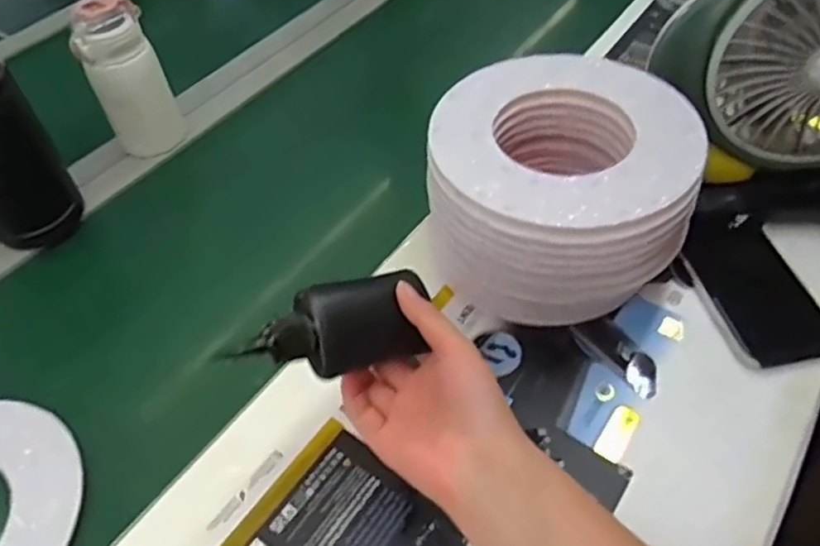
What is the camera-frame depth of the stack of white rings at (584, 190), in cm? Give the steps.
Opposite edges: (426, 189), (700, 189)
Physical span across the line of sight ≈ 22.0 cm
Apparent span = 700 − 426 = 274 px
Focal length ≈ 660 px
Depth = focal length × physical span / apparent span = 660 × 22.0 / 274 = 53.0 cm
